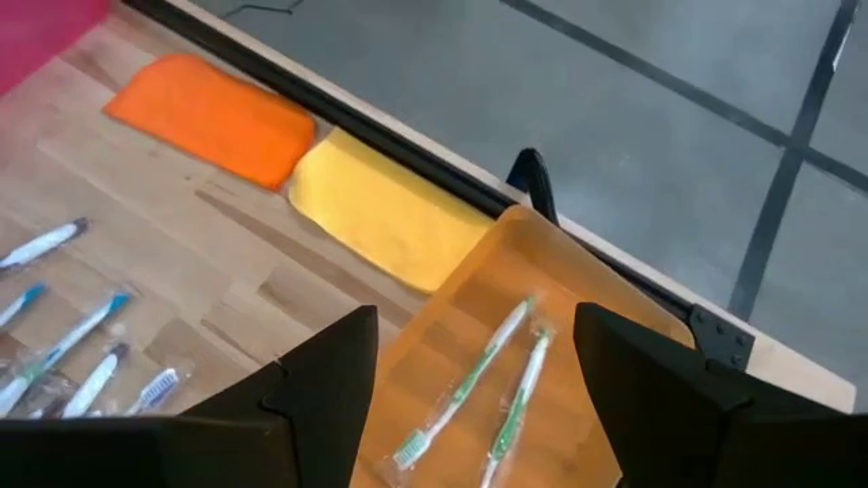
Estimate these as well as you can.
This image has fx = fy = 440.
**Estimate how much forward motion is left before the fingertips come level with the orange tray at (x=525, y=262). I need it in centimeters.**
28.6 cm

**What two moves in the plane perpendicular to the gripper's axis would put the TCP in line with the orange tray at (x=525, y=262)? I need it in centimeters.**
Right 6.8 cm, down 10.6 cm

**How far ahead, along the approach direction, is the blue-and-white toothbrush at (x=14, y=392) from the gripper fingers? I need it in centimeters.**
17.8 cm

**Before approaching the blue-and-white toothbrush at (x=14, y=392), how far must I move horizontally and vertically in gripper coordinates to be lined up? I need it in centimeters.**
Left 34.2 cm, down 17.0 cm

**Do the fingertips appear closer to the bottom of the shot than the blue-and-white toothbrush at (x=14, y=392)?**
No

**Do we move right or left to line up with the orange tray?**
Right

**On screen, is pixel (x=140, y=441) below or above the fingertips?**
Below

